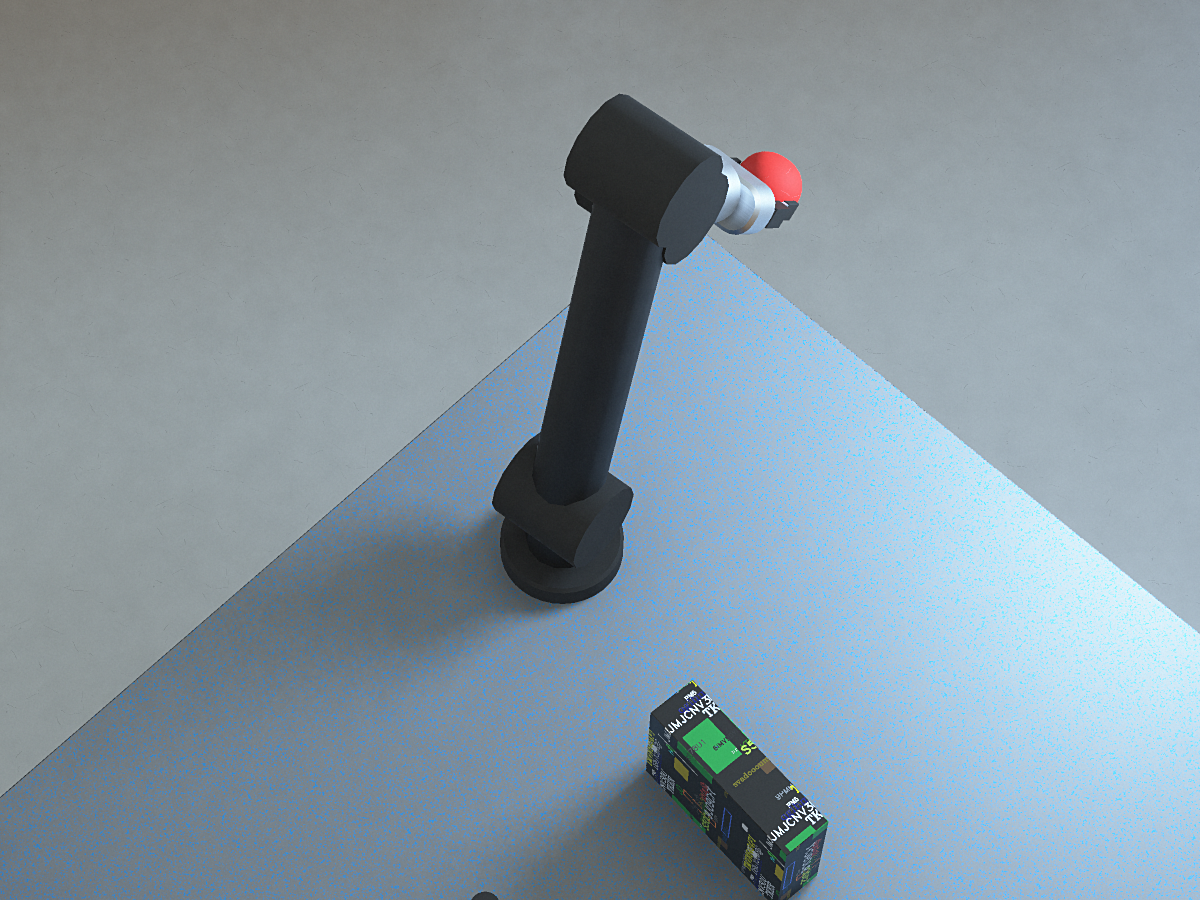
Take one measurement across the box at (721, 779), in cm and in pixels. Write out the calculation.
True size ≈ 25.7 cm
Opposite edges: (655, 709), (814, 877)
Size in pixels = √((814 - 655)² + (877 - 709)²) = 231 px
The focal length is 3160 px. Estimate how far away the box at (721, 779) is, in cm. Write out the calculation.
Depth = focal length · true size / size in pixels = 3160 · 25.7 / 231 = 351.6 cm
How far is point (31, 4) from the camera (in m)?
5.14
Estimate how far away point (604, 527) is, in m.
3.52
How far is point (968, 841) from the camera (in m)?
3.48
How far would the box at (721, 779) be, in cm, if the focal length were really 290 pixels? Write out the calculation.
Depth = focal length · true size / size in pixels = 290 · 25.7 / 231 = 32.3 cm
